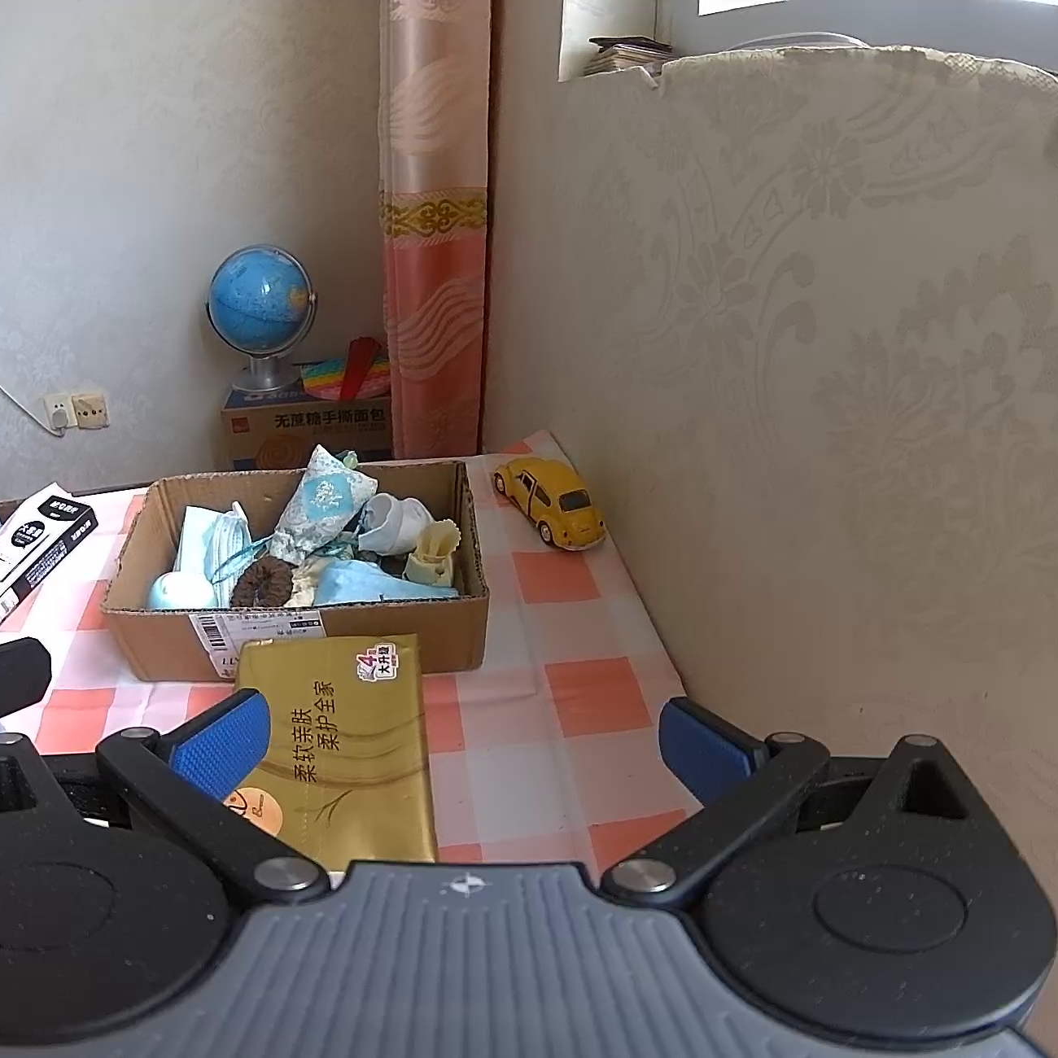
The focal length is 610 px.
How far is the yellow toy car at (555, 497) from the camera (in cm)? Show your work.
Real size: about 5.4 cm
Opposite edges: (529, 522), (579, 475)
Size in the image = sqrt((579 - 529)^2 + (522 - 475)^2) = 69 px
Depth = focal length * real size / size in the image = 610 * 5.4 / 69 = 47.7 cm
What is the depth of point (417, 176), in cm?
70.4
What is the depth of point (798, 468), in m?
0.244
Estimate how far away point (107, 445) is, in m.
1.282
